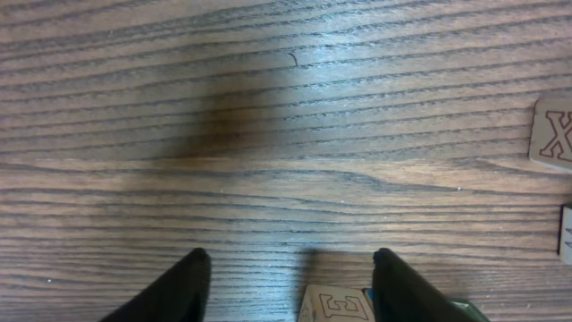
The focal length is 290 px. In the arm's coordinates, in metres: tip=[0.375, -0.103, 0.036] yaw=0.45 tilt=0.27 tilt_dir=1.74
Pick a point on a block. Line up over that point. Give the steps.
Block: pixel (550, 137)
Going straight down, the gripper lands at: (278, 215)
Offset right in the picture ≈ 0.121 m
Offset up in the picture ≈ 0.038 m
Picture right, in the arm's axes = (cos(yaw), sin(yaw)) = (cos(0.45), sin(0.45)) = (0.900, 0.435)
Picture up, in the arm's axes = (-sin(yaw), cos(yaw)) = (-0.435, 0.900)
Move = offset right · picture right + offset up · picture up = 0.121 · (0.900, 0.435) + 0.038 · (-0.435, 0.900) = (0.092, 0.087) m
New position = tip + move = (0.375, -0.103) + (0.092, 0.087) = (0.467, -0.016) m
Length of the move = √(0.092² + 0.087²) = 0.127 m
Lined up already (within 0.02 m)? 0.127 ≥ 0.02, so no
